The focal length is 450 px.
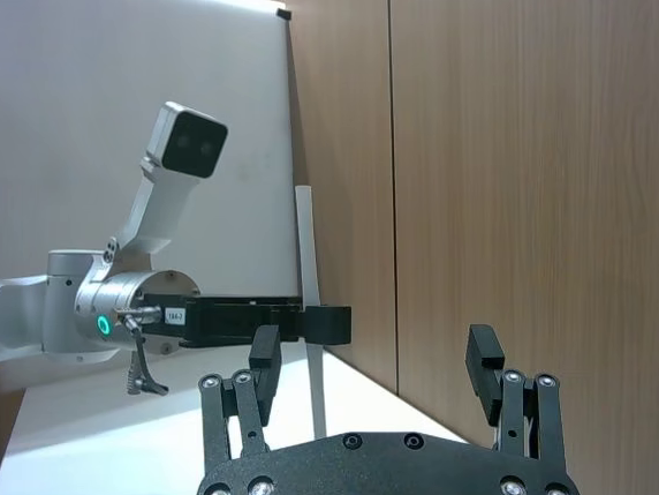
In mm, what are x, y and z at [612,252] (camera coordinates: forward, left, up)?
(371, -239, -4)

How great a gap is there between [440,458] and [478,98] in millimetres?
447

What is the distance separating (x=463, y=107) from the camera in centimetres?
50.4

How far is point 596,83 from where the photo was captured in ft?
1.203

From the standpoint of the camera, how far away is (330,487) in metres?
0.109

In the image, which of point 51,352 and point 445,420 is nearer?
point 51,352

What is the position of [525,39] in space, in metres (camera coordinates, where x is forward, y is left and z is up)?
(0.422, -0.189, 0.200)

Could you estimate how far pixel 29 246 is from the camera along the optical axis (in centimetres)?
73.7

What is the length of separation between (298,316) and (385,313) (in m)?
0.487

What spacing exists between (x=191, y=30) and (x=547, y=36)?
24.88 inches

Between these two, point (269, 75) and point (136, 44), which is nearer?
point (136, 44)

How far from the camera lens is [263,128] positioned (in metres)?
0.894

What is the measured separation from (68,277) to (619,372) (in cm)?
45.7

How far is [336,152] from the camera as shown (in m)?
0.770

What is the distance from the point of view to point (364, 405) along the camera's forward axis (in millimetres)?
663

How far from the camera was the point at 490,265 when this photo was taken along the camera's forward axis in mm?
496

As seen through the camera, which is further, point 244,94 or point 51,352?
point 244,94

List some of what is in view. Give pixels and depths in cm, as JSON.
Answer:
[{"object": "straw", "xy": [307, 246], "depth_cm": 23.4}]
